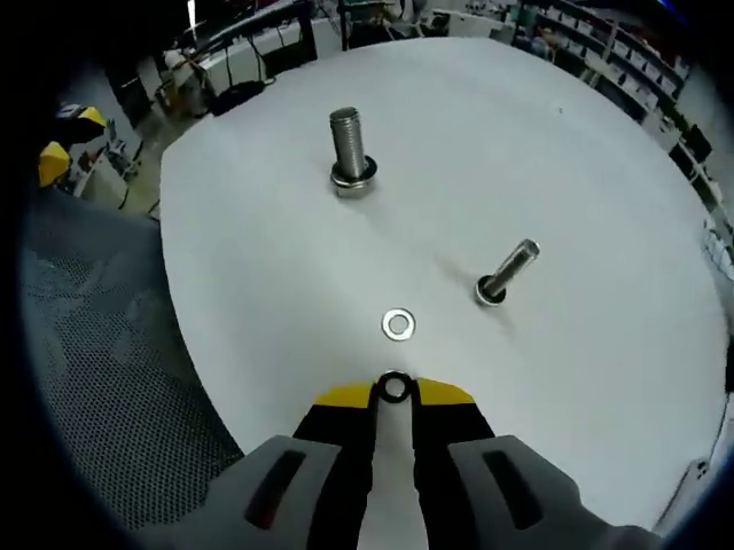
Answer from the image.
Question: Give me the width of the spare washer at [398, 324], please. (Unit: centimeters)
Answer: 2.0 centimeters

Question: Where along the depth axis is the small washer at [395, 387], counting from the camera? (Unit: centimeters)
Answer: 12.5 centimeters

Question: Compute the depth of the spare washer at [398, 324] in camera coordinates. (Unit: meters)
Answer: 0.141 meters

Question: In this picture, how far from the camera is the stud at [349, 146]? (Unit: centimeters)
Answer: 14.4 centimeters

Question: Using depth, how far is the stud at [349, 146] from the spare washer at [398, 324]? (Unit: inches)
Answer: 4.7 inches

